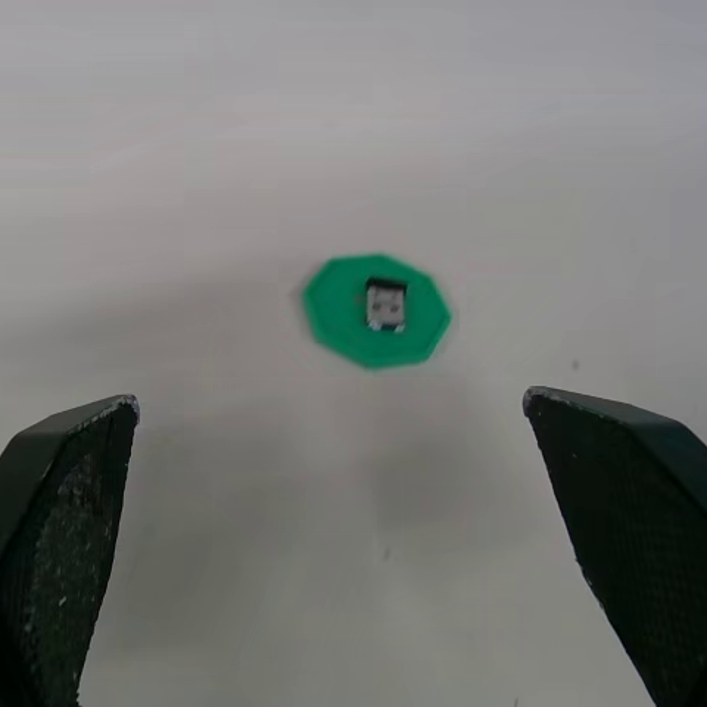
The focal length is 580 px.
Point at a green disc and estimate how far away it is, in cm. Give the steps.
Pixel: (338, 312)
Edges: (313, 278), (438, 341)
Apparent span = sqrt((438 - 313)^2 + (341 - 278)^2) = 140 px
Physical span: about 4.9 cm
Distance = focal length * physical span / apparent span = 580 * 4.9 / 140 = 20.3 cm
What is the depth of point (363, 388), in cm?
17.6
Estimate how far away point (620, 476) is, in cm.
7.5
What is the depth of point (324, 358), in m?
0.184
